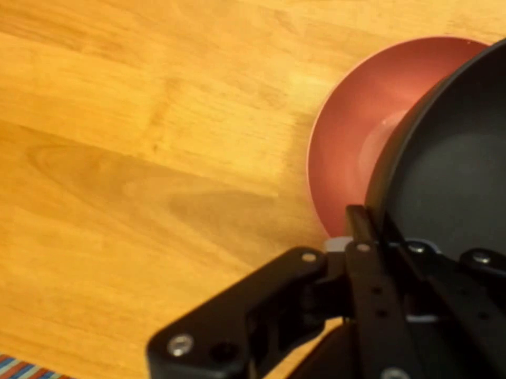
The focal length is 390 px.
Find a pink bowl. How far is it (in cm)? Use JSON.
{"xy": [382, 87], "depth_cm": 29.7}
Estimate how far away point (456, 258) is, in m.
0.200
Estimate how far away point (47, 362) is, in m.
0.374
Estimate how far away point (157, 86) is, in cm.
34.2
